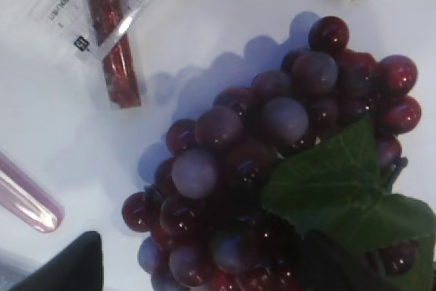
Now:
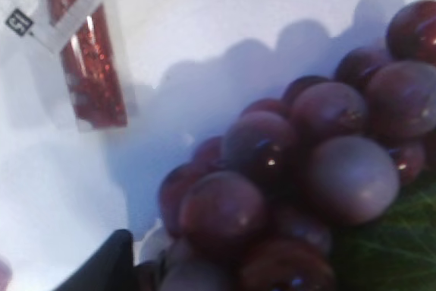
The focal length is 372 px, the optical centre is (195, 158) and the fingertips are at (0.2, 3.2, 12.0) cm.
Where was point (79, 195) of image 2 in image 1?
[110, 153]
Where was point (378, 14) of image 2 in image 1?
[305, 27]
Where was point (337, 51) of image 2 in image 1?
[282, 53]
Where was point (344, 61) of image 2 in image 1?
[285, 58]
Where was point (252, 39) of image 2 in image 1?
[227, 51]
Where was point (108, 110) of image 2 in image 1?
[129, 96]
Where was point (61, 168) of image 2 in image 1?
[100, 135]
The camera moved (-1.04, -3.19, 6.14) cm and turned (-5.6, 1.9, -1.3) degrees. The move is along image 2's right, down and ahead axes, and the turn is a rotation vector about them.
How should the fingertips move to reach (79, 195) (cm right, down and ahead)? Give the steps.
In image 1: (110, 153)
Lens distortion: small
Without the rotation = (110, 153) rotated by (5.6, -1.9, 1.3) degrees = (97, 114)
Disparity in y = 114 - 195 = -81 px
Pixels from centre = 114 - 158 = -44 px
Depth = (focal length × move down - pixels from centre × move ahead) / disparity = (372 × (-3.19) - (-44) × 6.14) / (-81) = (-1186.68 - (-270.16)) / (-81) = -916.52 / (-81) = 11.3 cm
Right of the camera = (x - centre x) × depth / focal length = (79 - 195) × 11.3 / 372 = -3.5 cm
Down from the camera = (y - centre y) × depth / focal length = (195 - 158) × 11.3 / 372 = 1.1 cm
Offset = (right, down, depth) - fingertips = (-3.5, 1.1, 11.3) - (0.2, 3.2, 12.0) = (-3.7, -2.1, -0.7) cm
Would closing now pinch that exact spot? no
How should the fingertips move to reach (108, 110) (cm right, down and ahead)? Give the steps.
In image 1: (129, 96)
Lens distortion: small
Without the rotation = (129, 96) rotated by (5.6, -1.9, 1.3) degrees = (116, 56)
Disparity in y = 56 - 110 = -54 px
Pixels from centre = 56 - 158 = -102 px
Depth = (focal length × move down - pixels from centre × move ahead) / disparity = (372 × (-3.19) - (-102) × 6.14) / (-54) = (-1186.68 - (-626.28)) / (-54) = -560.4 / (-54) = 10.4 cm
Right of the camera = (x - centre x) × depth / focal length = (108 - 195) × 10.4 / 372 = -2.4 cm
Down from the camera = (y - centre y) × depth / focal length = (110 - 158) × 10.4 / 372 = -1.3 cm
Offset = (right, down, depth) - fingertips = (-2.4, -1.3, 10.4) - (0.2, 3.2, 12.0) = (-2.6, -4.5, -1.6) cm
Would closing now pinch that exact spot? no
